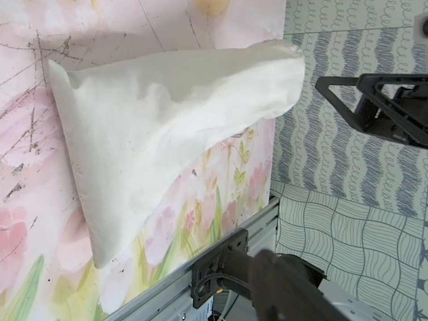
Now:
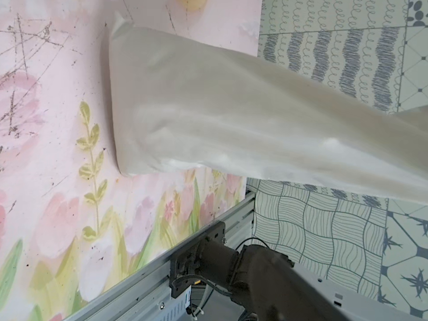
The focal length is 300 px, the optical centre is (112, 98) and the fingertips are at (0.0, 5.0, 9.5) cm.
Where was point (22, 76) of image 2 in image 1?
[41, 92]
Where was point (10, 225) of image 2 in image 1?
[31, 241]
